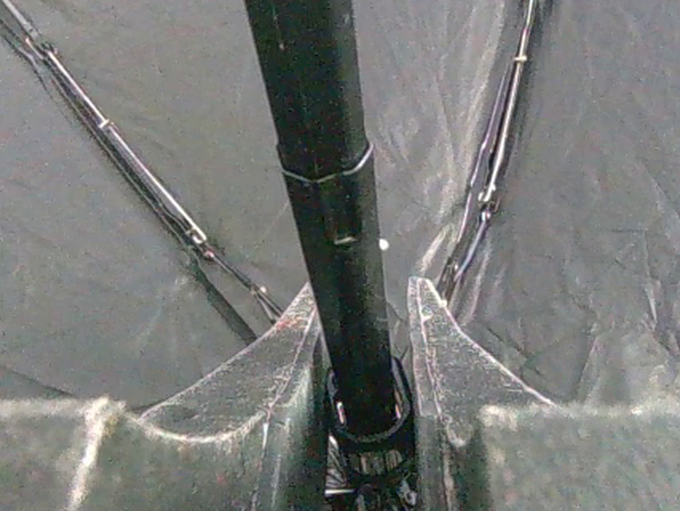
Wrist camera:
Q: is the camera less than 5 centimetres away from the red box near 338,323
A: I can't tell, because I don't see any red box.
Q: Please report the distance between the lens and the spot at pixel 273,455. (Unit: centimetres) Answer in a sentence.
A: Measured from the camera, the spot at pixel 273,455 is 7 centimetres away.
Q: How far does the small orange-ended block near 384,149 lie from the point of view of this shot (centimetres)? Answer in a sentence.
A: I can't spot any small orange-ended block.
